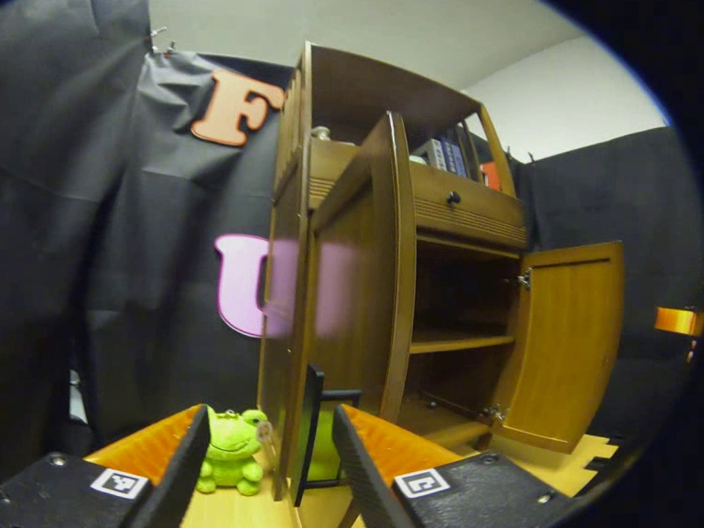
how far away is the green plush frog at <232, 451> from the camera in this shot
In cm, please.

The camera is 37 cm from the green plush frog at <232, 451>.

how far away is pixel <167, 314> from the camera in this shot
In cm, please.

The camera is 59 cm from pixel <167, 314>.

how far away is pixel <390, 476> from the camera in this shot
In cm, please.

The camera is 8 cm from pixel <390, 476>.

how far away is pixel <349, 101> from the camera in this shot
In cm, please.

The camera is 76 cm from pixel <349, 101>.

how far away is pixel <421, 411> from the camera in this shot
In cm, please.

The camera is 75 cm from pixel <421, 411>.

